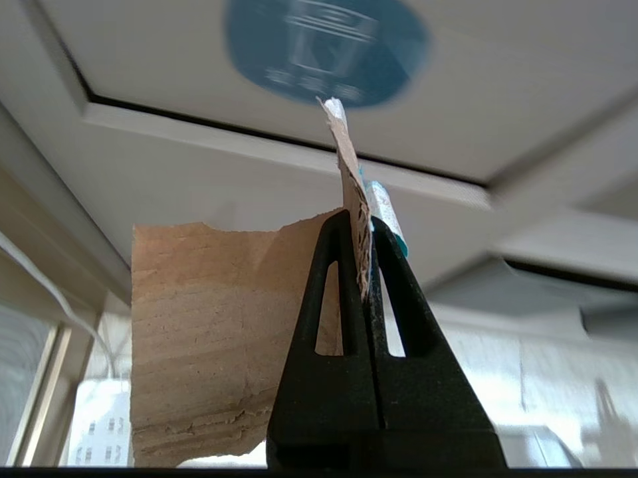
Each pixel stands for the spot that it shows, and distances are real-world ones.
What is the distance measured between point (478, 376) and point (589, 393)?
26.0cm

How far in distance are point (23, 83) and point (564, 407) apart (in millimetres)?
1056

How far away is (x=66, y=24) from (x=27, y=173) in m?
0.196

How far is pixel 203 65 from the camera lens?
244mm

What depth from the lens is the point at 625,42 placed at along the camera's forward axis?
7.16 inches

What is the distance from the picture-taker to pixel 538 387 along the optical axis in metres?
0.908

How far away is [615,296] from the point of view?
577 millimetres

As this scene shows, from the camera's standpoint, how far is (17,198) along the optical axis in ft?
1.225

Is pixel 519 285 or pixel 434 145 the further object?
pixel 519 285

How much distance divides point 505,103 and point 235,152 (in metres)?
0.177

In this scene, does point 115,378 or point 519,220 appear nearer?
point 519,220

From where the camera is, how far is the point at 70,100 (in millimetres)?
288

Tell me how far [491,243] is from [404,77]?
210 millimetres

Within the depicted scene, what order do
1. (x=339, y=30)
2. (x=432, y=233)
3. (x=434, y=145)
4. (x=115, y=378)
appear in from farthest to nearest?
(x=115, y=378)
(x=432, y=233)
(x=434, y=145)
(x=339, y=30)

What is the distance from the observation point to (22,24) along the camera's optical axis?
8.96 inches

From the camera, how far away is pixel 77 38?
0.791 feet

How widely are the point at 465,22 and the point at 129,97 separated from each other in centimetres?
22.0

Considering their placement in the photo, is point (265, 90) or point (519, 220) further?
point (519, 220)

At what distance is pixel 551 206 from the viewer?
309 mm

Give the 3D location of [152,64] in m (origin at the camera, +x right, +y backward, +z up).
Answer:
(-0.097, -0.250, 0.102)

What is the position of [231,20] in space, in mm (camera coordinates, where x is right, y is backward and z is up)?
(-42, -209, 106)

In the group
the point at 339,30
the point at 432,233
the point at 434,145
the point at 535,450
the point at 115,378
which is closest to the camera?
the point at 339,30

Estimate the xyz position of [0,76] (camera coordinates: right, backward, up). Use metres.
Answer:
(-0.207, -0.278, 0.106)
